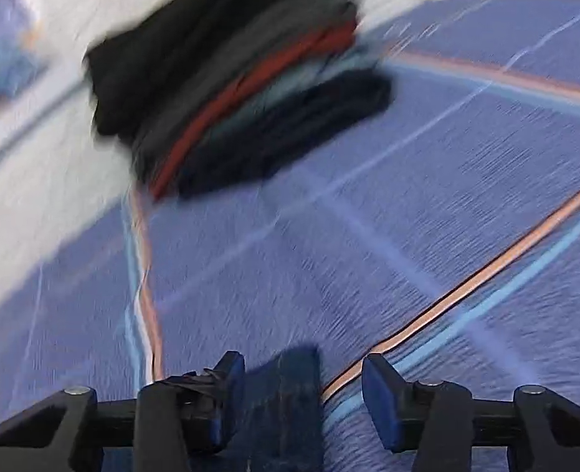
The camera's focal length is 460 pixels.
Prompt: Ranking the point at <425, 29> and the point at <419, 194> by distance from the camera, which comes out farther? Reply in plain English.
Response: That's the point at <425, 29>.

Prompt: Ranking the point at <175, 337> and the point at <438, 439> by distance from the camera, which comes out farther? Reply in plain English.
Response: That's the point at <175, 337>.

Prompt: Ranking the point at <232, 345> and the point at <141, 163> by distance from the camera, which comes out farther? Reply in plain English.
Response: That's the point at <141, 163>.

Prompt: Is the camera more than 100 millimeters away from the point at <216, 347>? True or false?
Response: True

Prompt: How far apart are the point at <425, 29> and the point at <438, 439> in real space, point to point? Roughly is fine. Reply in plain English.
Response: roughly 438 millimeters

